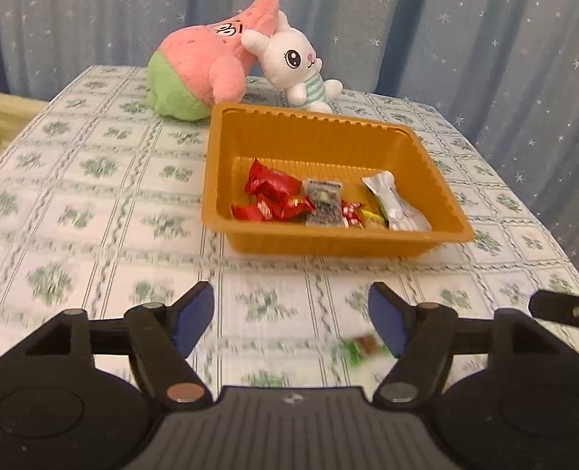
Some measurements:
Query: how far the blurred green-wrapped candy at pixel (360,348) from the silver packet at pixel (393,204)
Result: 195 mm
Query: The blurred green-wrapped candy at pixel (360,348) or the grey-printed sachet at pixel (325,200): which one is farther away from the camera?
Result: the grey-printed sachet
Query: Of the floral tablecloth at pixel (74,204) and the silver packet at pixel (393,204), which one is farther from the camera?
Result: the silver packet
Query: The spot at pixel (144,244) — depth?
Result: 339 mm
Query: Could you tell me how far apart the orange tray at pixel (415,146) and the grey-printed sachet at pixel (325,200) really are?
Result: 156 mm
